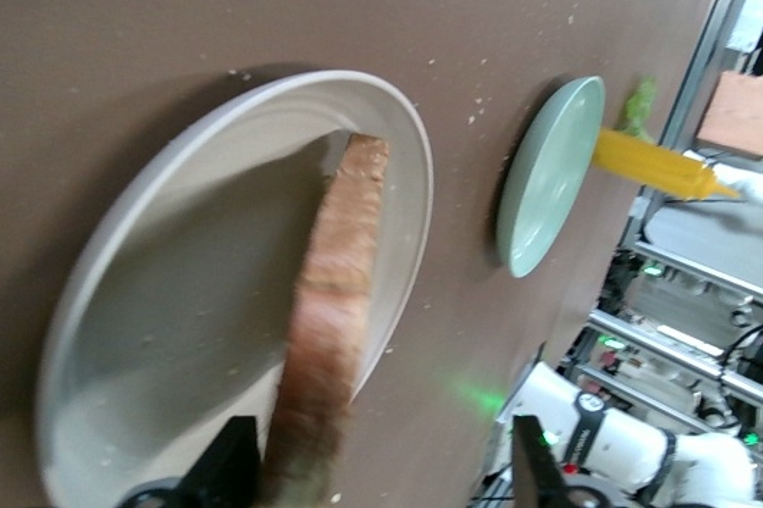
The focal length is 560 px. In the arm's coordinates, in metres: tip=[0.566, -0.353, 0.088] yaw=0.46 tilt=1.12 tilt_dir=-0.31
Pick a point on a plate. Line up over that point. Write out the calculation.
Plate: at (173, 294)
Going straight down, the gripper lands at: (185, 307)
Gap right in the image ≈ -0.002 m
Gap up in the image ≈ 0.009 m
Image right, in the arm's axes = (cos(yaw), sin(yaw)) = (cos(0.46), sin(0.46)) = (0.896, 0.444)
Image up, in the arm's axes = (-sin(yaw), cos(yaw)) = (-0.444, 0.896)
Move = gap right * image right + gap up * image up = -0.002 * (0.896, 0.444) + 0.009 * (-0.444, 0.896) = (-0.006, 0.007) m
Goal = tip + move = (0.566, -0.353) + (-0.006, 0.007) = (0.560, -0.346) m
Length of the move = sqrt((-0.006)^2 + 0.007^2) = 0.009 m
Already lined up (within 0.02 m)? 0.009 < 0.02, so yes
